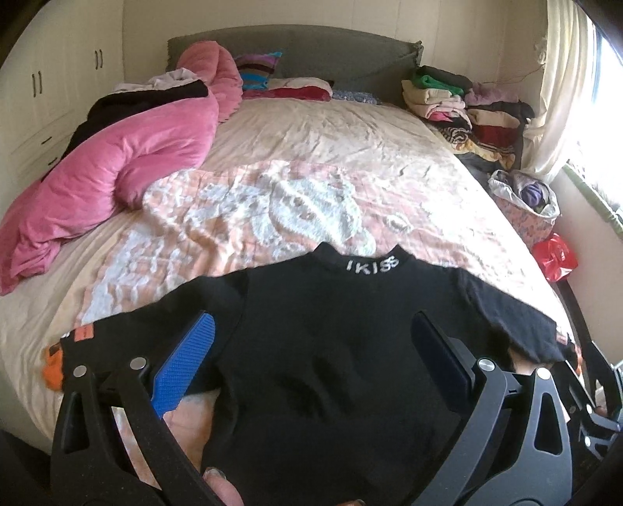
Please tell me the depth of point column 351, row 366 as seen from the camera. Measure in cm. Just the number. 25.4
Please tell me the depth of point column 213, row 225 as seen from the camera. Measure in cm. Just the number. 41.2
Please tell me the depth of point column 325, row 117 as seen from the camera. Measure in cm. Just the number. 105.2
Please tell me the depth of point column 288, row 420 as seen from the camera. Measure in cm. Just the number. 19.7
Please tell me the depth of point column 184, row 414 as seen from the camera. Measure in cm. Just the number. 18.8
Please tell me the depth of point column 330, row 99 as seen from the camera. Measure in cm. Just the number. 137.9
